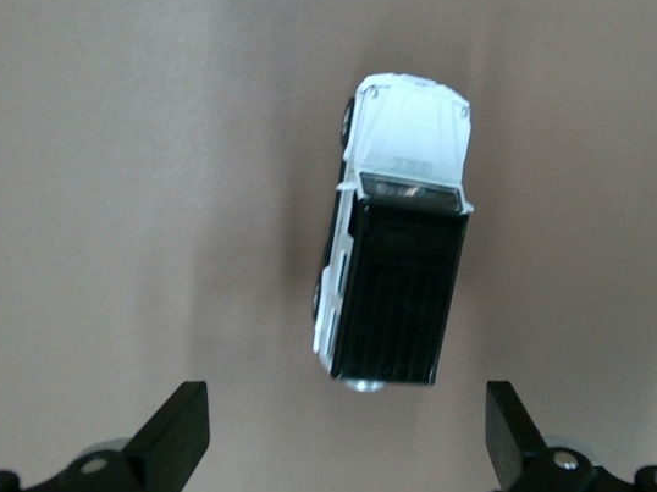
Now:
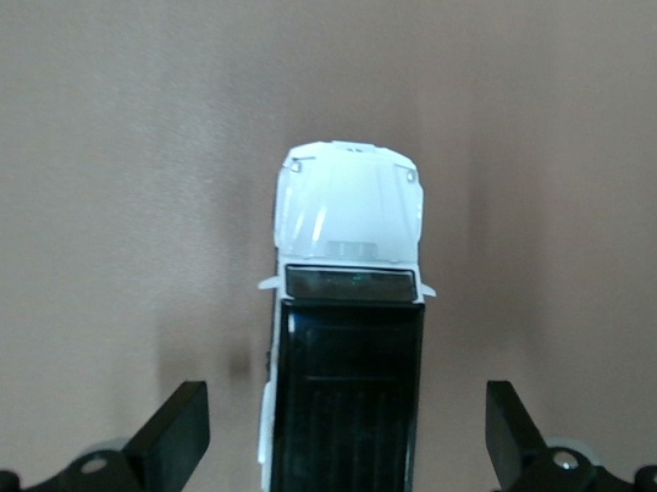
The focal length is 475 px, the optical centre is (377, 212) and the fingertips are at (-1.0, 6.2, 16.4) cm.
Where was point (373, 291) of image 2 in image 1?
[427, 201]
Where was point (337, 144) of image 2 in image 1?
[406, 77]
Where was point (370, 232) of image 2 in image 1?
[428, 154]
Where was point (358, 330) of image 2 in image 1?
[416, 228]
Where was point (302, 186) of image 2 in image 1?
[377, 109]
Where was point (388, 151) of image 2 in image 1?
[446, 88]
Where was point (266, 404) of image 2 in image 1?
[325, 284]
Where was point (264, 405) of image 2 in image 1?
[323, 285]
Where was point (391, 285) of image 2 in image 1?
[440, 198]
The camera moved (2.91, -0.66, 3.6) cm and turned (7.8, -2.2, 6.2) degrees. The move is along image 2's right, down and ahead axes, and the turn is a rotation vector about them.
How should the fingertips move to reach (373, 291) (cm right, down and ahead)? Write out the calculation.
Match in image 1: (427, 201)
Lens distortion: small
Without the rotation = (427, 201) rotated by (-7.8, 2.2, -6.2) degrees = (448, 259)
Shift in x = 448 - 373 = 75 px
Pixels from centre = 448 - 377 = 71 px
Depth = (focal length * move right - pixels from centre * move ahead) / shift = (475 * 2.91 - 71 * 3.6) / 75 = (1382.25 - 255.6) / 75 = 1126.65 / 75 = 15.0 cm
Right of the camera = (x - centre x) * depth / focal length = (373 - 377) * 15.0 / 475 = -0.1 cm
Down from the camera = (y - centre y) * depth / focal length = (291 - 212) * 15.0 / 475 = 2.5 cm
From the fingertips = (right, down, depth) - fingertips = (-0.1, 2.5, 15.0) - (-1.0, 6.2, 16.4) = (0.9, -3.7, -1.4) cm
Would closing now pinch that exact spot? no
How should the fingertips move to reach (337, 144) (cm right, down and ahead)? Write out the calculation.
Match in image 1: (406, 77)
Lens distortion: small
Without the rotation = (406, 77) rotated by (-7.8, 2.2, -6.2) degrees = (412, 141)
Shift in x = 412 - 337 = 75 px
Pixels from centre = 412 - 377 = 35 px
Depth = (focal length * move right - pixels from centre * move ahead) / shift = (475 * 2.91 - 35 * 3.6) / 75 = (1382.25 - 126) / 75 = 1256.25 / 75 = 16.8 cm
Right of the camera = (x - centre x) * depth / focal length = (337 - 377) * 16.8 / 475 = -1.4 cm
Down from the camera = (y - centre y) * depth / focal length = (144 - 212) * 16.8 / 475 = -2.4 cm
From the fingertips = (right, down, depth) - fingertips = (-1.4, -2.4, 16.8) - (-1.0, 6.2, 16.4) = (-0.4, -8.6, 0.4) cm
Would closing now pinch that exact spot? no
